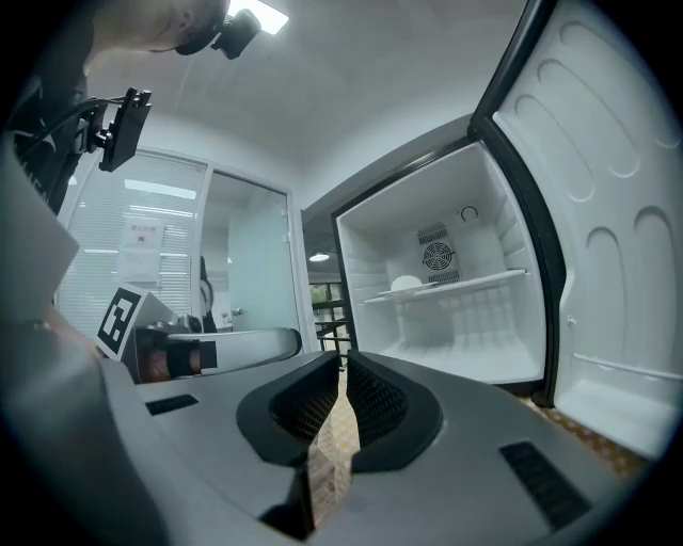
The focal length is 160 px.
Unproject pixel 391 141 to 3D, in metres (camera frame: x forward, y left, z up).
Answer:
(1.158, -0.432, 1.159)

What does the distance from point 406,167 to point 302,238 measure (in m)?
1.578

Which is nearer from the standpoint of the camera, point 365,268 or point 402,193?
point 402,193

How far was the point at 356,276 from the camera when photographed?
423mm

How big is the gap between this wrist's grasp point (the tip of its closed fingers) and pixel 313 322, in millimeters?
1598

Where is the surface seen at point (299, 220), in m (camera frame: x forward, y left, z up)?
(1.771, 0.487, 0.606)

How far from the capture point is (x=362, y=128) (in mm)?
1355

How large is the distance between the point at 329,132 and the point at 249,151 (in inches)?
39.43

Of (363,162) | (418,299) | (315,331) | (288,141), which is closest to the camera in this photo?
(418,299)

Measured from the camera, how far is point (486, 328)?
1.100 ft

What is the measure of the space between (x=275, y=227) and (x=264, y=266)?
0.444 m

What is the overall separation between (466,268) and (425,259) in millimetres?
122

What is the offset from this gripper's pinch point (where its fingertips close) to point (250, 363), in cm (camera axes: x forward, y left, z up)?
(0.3, 6.6, -1.9)

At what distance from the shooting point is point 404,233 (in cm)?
50.3

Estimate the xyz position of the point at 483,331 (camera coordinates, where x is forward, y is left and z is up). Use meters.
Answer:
(0.338, -0.382, -0.156)

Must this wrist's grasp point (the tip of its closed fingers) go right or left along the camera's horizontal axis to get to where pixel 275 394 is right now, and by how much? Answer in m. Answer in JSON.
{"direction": "left", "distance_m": 0.021}

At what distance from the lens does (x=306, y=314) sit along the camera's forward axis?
5.212 feet

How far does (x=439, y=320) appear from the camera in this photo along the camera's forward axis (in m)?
0.430

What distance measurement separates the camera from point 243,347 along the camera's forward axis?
112 mm

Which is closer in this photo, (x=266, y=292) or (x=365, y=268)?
(x=365, y=268)

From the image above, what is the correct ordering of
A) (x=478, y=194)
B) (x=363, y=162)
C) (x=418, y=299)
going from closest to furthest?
(x=478, y=194) → (x=418, y=299) → (x=363, y=162)

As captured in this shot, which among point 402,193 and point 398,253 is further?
point 398,253

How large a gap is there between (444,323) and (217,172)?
2015 millimetres

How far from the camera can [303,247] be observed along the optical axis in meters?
1.741

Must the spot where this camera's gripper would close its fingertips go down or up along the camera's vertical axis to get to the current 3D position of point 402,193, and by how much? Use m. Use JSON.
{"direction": "up", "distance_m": 0.235}

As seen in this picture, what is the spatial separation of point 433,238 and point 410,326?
28.9cm

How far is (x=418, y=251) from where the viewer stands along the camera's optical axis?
47.2 centimetres
